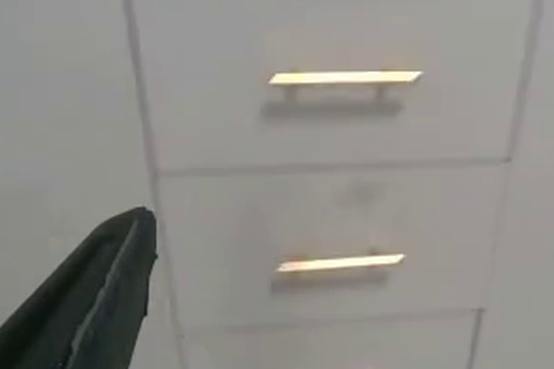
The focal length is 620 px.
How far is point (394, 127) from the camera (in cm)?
69.5
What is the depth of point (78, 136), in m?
0.640
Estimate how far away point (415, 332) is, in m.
0.889
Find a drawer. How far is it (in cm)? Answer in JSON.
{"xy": [244, 21], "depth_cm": 60.0}
